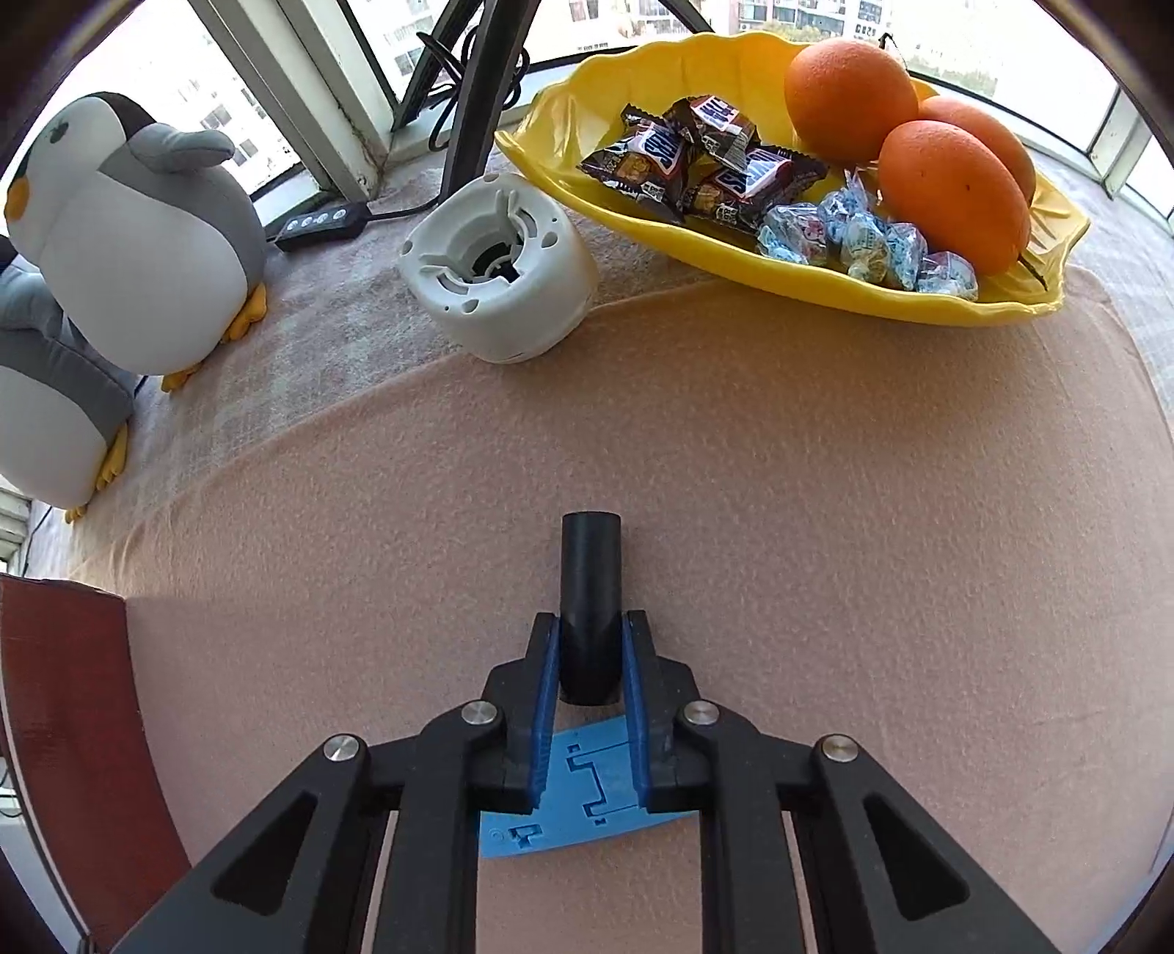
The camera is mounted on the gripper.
physical length of the black cylinder (inches) = 2
Euclidean the black cylinder at pixel (588,604)–the pink cloth at pixel (907,538) (inches) = 4
camera-to-pink cloth at pixel (907,538) distance (inches) = 5
